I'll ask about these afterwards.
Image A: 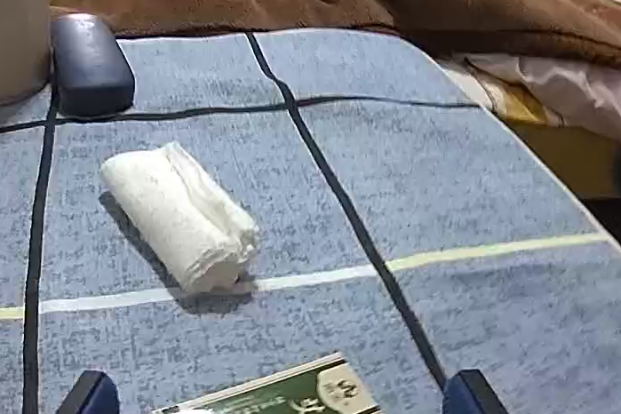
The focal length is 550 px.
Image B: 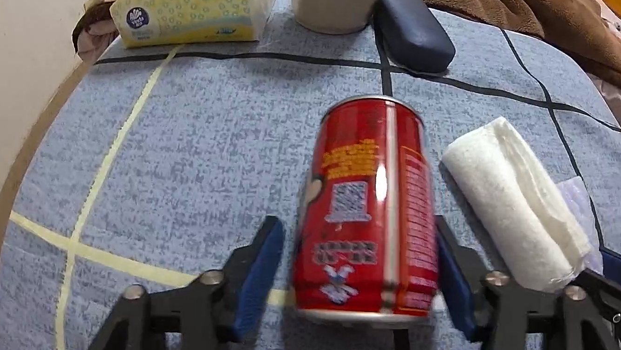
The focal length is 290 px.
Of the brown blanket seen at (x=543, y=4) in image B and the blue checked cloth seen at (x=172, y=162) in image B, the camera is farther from the brown blanket.
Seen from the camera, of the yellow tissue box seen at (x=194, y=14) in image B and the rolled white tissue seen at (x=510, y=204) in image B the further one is the yellow tissue box.
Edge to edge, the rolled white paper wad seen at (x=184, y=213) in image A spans four centimetres.
